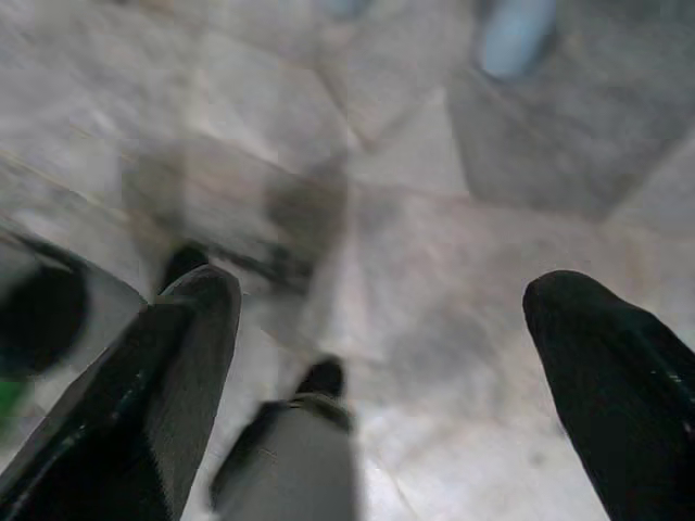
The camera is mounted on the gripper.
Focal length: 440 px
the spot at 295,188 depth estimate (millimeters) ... 648
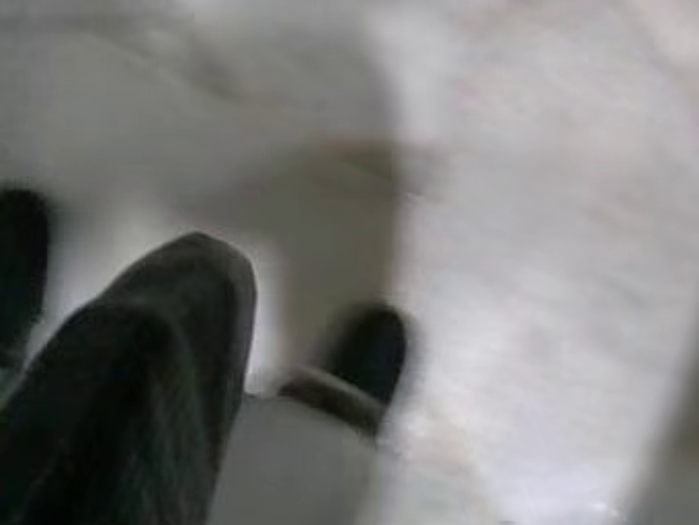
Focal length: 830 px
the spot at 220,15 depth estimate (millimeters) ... 647
